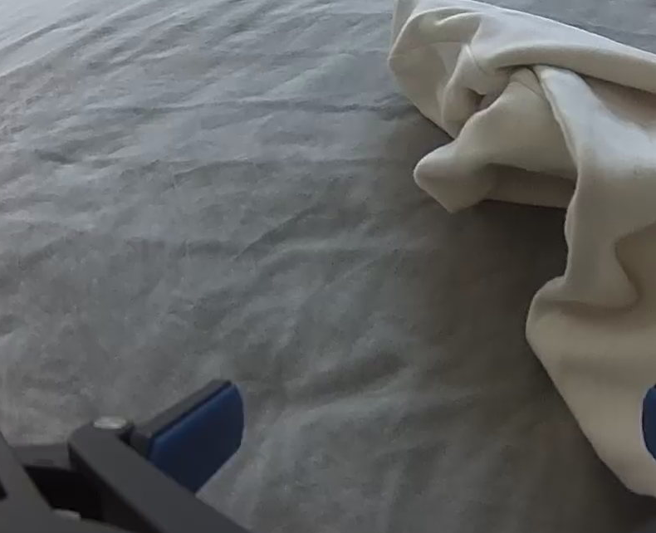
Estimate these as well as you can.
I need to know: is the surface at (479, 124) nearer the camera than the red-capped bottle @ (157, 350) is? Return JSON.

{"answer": null}

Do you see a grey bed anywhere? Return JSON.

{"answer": true}

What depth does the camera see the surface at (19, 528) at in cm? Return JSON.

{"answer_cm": 6.6}

